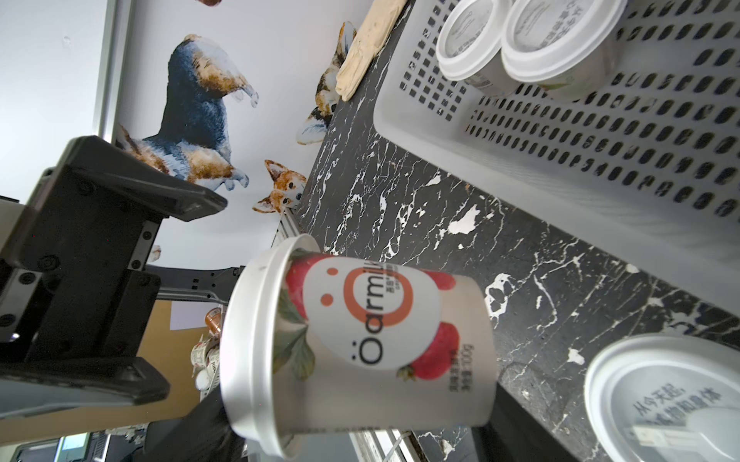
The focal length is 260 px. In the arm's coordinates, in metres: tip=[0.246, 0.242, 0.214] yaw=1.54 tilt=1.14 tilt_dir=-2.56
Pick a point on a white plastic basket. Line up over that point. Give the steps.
White plastic basket: at (620, 166)
Spot straight below the gripper: (551, 362)
Error right in the picture ≈ 0.078 m
Error up in the picture ≈ 0.131 m
Picture right, in the arm's axes = (cos(yaw), sin(yaw)) = (cos(1.54), sin(1.54)) = (0.031, 1.000)
Picture up, in the arm's axes = (-sin(yaw), cos(yaw)) = (-1.000, 0.031)
Move = error right × picture right + error up × picture up = 0.078 × (0.031, 1.000) + 0.131 × (-1.000, 0.031) = (-0.129, 0.082) m
New position = tip + move = (0.246, 0.242) + (-0.129, 0.082) = (0.117, 0.324) m
Distance to move = √((-0.129)² + 0.082²) = 0.153 m
Lined up to begin with (within 0.02 m)? 0.153 ≥ 0.02, so no
